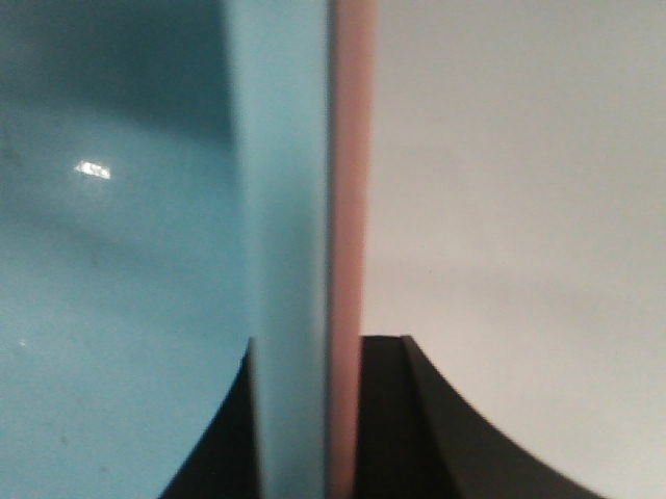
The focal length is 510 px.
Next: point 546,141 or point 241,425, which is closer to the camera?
Point 241,425
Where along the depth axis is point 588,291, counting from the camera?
0.271 metres
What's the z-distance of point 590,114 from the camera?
0.263 metres
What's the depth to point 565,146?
0.266 metres
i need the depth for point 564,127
0.265 metres
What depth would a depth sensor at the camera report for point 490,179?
0.273 metres
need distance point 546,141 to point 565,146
0.009 metres
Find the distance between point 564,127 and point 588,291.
0.086 metres
